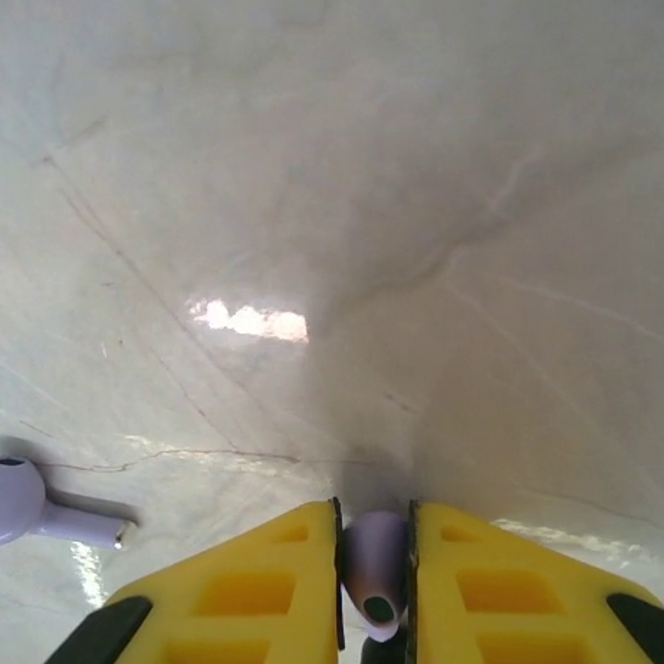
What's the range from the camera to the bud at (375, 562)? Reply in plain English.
Relative to the camera, the bud at (375, 562) sits at a depth of 8 centimeters.
